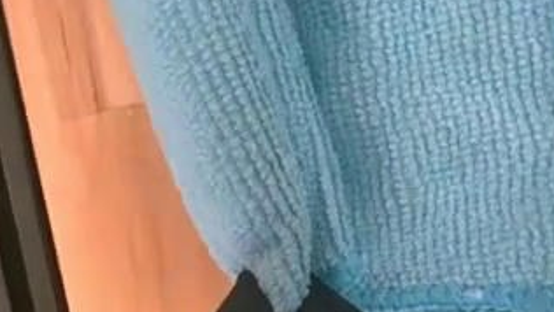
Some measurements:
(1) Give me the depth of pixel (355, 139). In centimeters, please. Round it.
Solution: I'd say 12 centimeters.
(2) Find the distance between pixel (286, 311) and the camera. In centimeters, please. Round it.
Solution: It's about 9 centimeters away.
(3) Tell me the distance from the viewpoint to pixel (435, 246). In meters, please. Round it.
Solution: Close to 0.12 meters.
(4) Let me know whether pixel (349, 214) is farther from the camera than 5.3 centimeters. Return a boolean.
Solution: True
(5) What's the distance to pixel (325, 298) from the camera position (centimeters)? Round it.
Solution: Pixel (325, 298) sits about 9 centimeters away.
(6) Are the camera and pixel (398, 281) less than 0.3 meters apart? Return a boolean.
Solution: True
